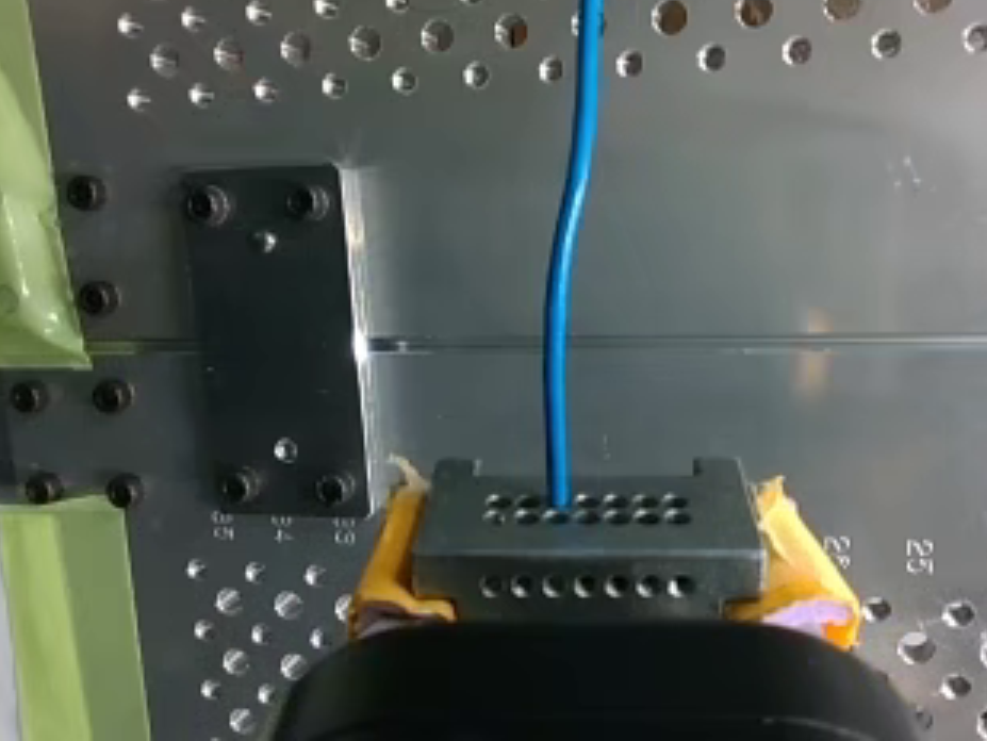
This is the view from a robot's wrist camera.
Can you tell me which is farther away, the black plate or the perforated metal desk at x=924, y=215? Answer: black plate
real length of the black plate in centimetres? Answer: 10
